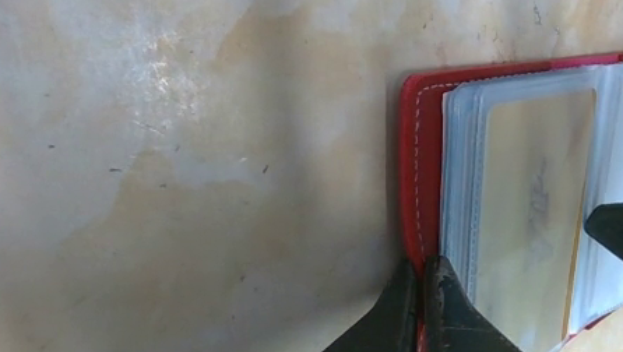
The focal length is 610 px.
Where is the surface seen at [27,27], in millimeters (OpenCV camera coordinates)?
(-39, -21, 93)

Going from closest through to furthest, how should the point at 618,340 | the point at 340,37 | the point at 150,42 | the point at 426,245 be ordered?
the point at 150,42, the point at 340,37, the point at 426,245, the point at 618,340

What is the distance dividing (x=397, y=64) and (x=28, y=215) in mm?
77

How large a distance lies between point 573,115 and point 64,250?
13.9 centimetres

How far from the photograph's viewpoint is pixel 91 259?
0.105 metres

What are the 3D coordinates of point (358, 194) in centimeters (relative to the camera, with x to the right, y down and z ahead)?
(1.1, 0.4, 13.6)

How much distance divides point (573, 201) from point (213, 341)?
4.78 inches

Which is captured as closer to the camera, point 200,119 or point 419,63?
point 200,119

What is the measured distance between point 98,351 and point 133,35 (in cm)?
5.3

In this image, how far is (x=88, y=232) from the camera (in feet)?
0.341

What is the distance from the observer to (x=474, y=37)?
147mm

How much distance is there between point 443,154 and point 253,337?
0.199 ft

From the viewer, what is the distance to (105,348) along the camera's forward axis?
0.110 m

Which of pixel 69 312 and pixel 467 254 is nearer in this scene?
pixel 69 312

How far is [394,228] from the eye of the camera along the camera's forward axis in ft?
0.478

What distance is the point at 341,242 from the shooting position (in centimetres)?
13.6

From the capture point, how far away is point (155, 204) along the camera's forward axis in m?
0.109

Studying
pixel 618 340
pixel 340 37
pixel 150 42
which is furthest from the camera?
pixel 618 340

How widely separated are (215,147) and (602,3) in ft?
0.449

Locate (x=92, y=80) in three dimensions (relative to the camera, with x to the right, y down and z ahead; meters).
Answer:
(-0.032, -0.014, 0.099)

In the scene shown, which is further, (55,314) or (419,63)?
(419,63)

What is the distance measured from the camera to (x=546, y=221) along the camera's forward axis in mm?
176

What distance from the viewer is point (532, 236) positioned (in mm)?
172
